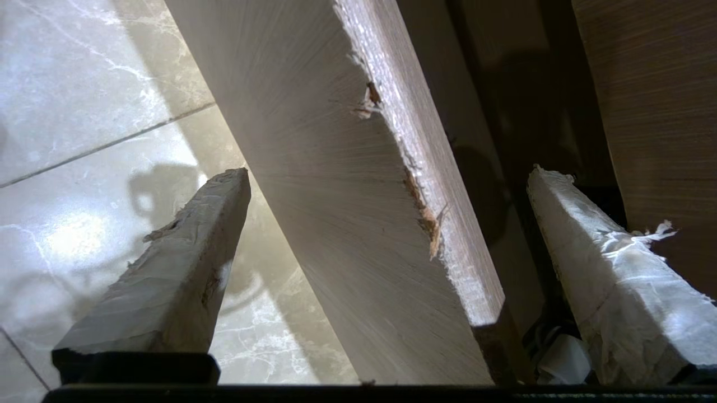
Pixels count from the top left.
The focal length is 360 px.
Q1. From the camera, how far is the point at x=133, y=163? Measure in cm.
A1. 43.1 cm

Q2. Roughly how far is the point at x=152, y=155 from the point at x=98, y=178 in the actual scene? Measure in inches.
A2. 2.5 in

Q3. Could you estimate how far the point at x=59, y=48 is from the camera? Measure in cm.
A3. 39.9 cm

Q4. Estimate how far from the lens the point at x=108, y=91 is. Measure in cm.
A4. 41.8 cm

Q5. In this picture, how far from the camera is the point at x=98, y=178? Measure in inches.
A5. 16.6 in

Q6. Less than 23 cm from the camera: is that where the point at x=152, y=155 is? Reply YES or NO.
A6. NO

